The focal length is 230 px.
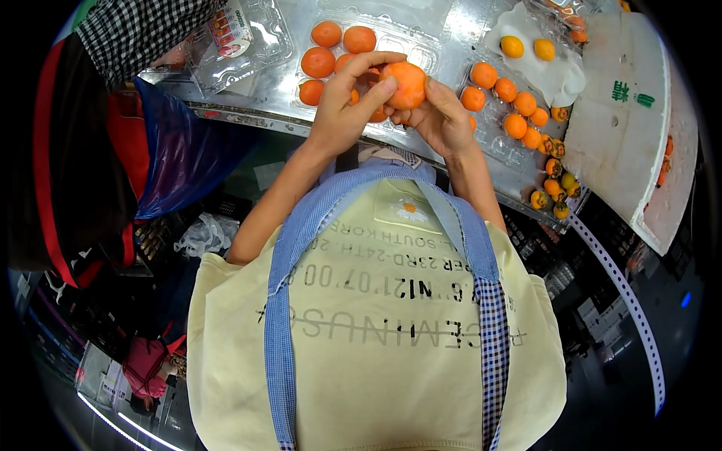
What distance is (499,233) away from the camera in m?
0.231

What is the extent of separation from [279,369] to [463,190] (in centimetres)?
29.0

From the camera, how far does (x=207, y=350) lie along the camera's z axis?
0.448 feet

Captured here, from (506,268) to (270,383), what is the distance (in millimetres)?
228

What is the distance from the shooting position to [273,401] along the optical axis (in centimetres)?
10.7

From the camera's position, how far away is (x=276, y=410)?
0.103 meters

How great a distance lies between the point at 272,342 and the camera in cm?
13.2

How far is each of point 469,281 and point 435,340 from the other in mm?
57

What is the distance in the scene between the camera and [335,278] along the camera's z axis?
0.499ft

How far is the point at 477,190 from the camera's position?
0.275 meters

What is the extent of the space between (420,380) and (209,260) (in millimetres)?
257

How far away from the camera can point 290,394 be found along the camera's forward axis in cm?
11.2

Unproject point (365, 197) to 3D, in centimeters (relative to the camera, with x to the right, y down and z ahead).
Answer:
(0.7, -2.4, 21.4)

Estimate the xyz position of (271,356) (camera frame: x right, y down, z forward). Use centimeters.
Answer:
(-5.7, 8.7, 12.6)

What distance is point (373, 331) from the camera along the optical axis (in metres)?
0.136

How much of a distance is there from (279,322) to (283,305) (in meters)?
0.013

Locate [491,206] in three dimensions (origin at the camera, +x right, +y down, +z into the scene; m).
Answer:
(0.185, -0.024, 0.283)
